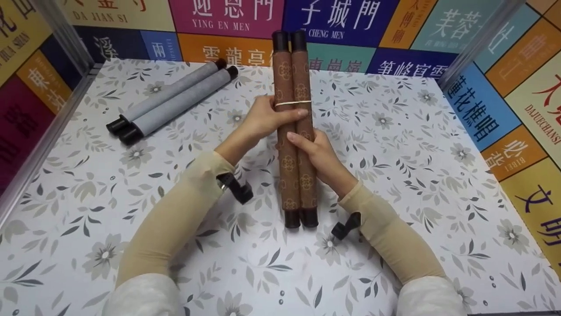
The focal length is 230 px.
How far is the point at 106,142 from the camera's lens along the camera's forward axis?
545 millimetres

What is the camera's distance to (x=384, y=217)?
407 mm

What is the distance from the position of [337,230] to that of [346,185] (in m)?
0.09

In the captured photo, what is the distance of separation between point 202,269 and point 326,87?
614 millimetres

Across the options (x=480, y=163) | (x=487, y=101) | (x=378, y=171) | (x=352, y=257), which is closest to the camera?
(x=352, y=257)

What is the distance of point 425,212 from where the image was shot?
21.17 inches

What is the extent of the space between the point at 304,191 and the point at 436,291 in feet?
0.84

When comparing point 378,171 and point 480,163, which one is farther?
point 480,163

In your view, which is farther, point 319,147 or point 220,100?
point 220,100

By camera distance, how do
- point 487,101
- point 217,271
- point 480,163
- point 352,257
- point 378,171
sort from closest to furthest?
point 217,271 → point 352,257 → point 378,171 → point 480,163 → point 487,101

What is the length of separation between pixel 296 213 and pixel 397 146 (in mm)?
368

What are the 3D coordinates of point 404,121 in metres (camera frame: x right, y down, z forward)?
(0.371, -0.109, 0.702)

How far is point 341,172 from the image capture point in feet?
1.40

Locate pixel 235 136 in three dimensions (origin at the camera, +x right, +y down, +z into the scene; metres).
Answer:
(-0.075, -0.036, 0.384)

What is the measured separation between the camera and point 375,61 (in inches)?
30.96

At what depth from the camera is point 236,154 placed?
38.4cm

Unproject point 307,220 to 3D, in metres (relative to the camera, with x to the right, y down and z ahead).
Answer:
(0.055, 0.128, 0.469)

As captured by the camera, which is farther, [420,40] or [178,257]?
[420,40]

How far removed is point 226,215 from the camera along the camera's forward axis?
0.47 m

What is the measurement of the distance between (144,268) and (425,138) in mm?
733

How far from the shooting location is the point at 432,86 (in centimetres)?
81.9

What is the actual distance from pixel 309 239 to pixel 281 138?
21.2cm

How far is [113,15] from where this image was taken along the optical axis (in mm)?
630
